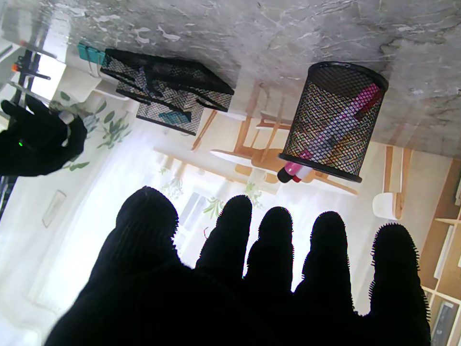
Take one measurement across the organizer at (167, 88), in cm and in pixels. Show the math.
True size ≈ 22.4 cm
Opposite edges: (101, 68), (227, 109)
Size in the image = sqrt((227 - 101)^2 + (109 - 68)^2) = 133 px
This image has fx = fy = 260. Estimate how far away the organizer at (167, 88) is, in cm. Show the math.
Depth = focal length * true size / size in the image = 260 * 22.4 / 133 = 43.8 cm
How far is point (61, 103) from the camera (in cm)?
101.7
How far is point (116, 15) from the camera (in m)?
0.287
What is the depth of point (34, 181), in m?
1.038
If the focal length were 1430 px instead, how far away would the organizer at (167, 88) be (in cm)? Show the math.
Depth = focal length * true size / size in the image = 1430 * 22.4 / 133 = 240.8 cm
